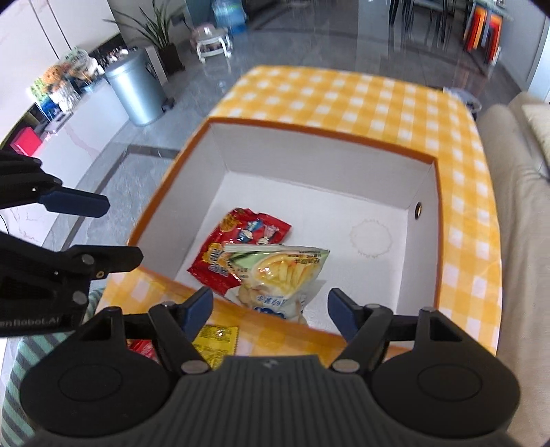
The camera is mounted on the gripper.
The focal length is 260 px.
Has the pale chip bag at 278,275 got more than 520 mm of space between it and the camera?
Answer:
no
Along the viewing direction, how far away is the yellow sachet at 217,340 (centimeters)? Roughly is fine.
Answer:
28 cm
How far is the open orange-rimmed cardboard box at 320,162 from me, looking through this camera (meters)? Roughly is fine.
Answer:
0.32 m
